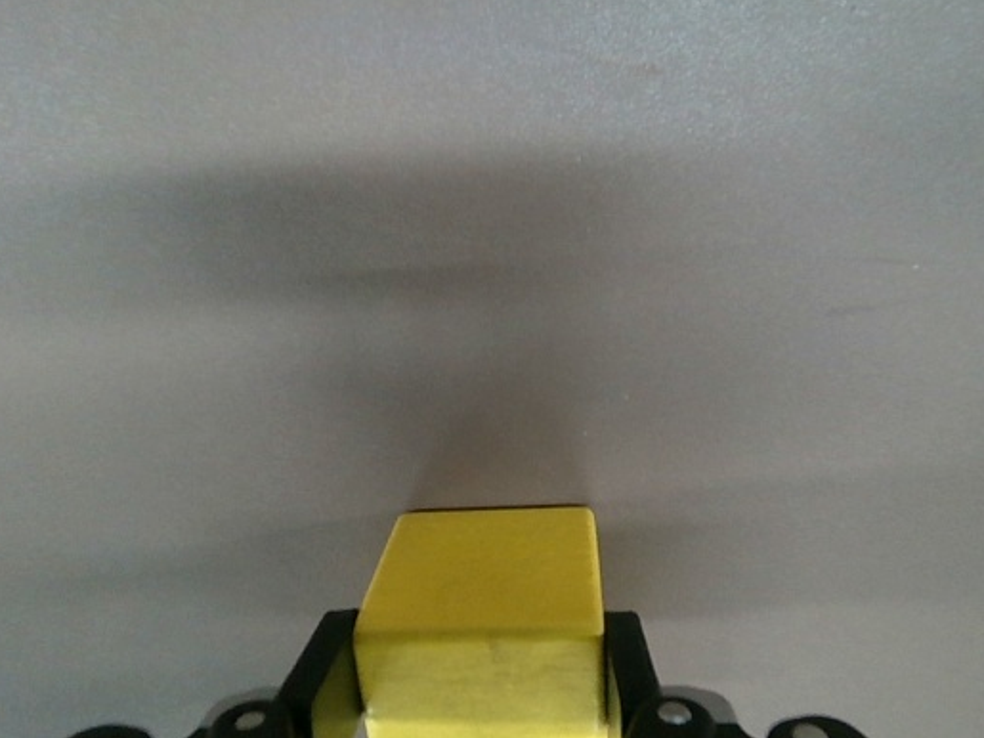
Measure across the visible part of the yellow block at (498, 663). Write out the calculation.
Real size ≈ 4.6 cm
Edges: (358, 668), (602, 661)
Size in pixels = sqrt((602 - 358)^2 + (668 - 661)^2) = 244 px
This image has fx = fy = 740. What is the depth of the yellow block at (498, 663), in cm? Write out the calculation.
Depth = focal length * real size / size in pixels = 740 * 4.6 / 244 = 14.0 cm
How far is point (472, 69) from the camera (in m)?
0.15
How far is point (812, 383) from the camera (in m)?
0.17
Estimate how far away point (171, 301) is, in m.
0.17
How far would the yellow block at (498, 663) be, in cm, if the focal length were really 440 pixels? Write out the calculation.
Depth = focal length * real size / size in pixels = 440 * 4.6 / 244 = 8.3 cm
